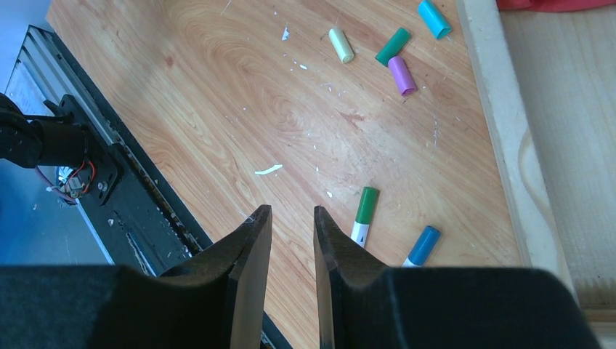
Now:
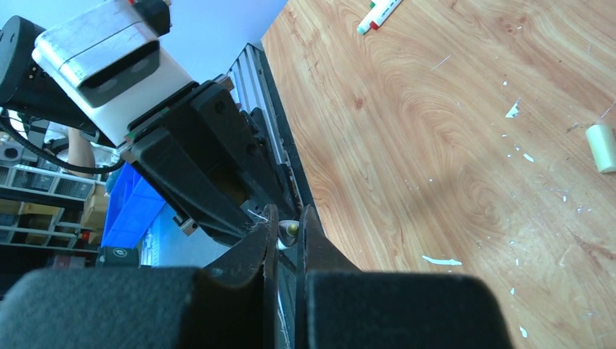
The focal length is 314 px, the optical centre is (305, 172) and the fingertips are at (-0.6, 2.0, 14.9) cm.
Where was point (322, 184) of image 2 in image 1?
[158, 147]
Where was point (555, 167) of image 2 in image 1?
[320, 68]
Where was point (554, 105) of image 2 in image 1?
[309, 22]
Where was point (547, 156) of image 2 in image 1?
[314, 62]
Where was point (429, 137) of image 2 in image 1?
[234, 73]
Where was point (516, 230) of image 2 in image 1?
[308, 124]
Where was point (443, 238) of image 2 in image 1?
[265, 151]
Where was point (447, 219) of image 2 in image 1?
[264, 135]
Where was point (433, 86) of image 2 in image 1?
[226, 29]
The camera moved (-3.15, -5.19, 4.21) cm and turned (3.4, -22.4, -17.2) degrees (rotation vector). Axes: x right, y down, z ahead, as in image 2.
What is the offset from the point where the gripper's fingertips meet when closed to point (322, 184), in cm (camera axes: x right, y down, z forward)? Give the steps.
In image 1: (158, 147)
Lens distortion: small
Without the rotation = (158, 147) rotated by (-3.4, 22.4, 17.2) degrees = (299, 146)
Disparity in y = 146 - 184 = -38 px
Pixels from centre = 146 - 172 = -26 px
Depth = (focal length * move down - pixels from centre * move ahead) / disparity = (314 * (-5.19) - (-26) * 4.21) / (-38) = (-1629.66 - (-109.46)) / (-38) = -1520.2 / (-38) = 40.0 cm
Right of the camera = (x - centre x) * depth / focal length = (322 - 305) * 40.0 / 314 = 2.2 cm
Down from the camera = (y - centre y) * depth / focal length = (184 - 172) * 40.0 / 314 = 1.5 cm
From the fingertips = (right, down, depth) - fingertips = (2.2, 1.5, 40.0) - (-0.6, 2.0, 14.9) = (2.8, -0.5, 25.1) cm
Is that point where the fingertips would close? no
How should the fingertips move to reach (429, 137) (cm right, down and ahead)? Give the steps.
In image 1: (234, 73)
Lens distortion: small
Without the rotation = (234, 73) rotated by (-3.4, 22.4, 17.2) degrees = (386, 95)
Disparity in x = 386 - 429 = -43 px
Pixels from centre = 386 - 305 = 81 px
Depth = (focal length * move right - pixels from centre * move ahead) / disparity = (314 * (-3.15) - 81 * 4.21) / (-43) = (-989.1 - 341.01) / (-43) = -1330.11 / (-43) = 30.9 cm
Right of the camera = (x - centre x) * depth / focal length = (429 - 305) * 30.9 / 314 = 12.2 cm
Down from the camera = (y - centre y) * depth / focal length = (137 - 172) * 30.9 / 314 = -3.4 cm
From the fingertips = (right, down, depth) - fingertips = (12.2, -3.4, 30.9) - (-0.6, 2.0, 14.9) = (12.8, -5.4, 16.0) cm
Is that point where the fingertips would close? no
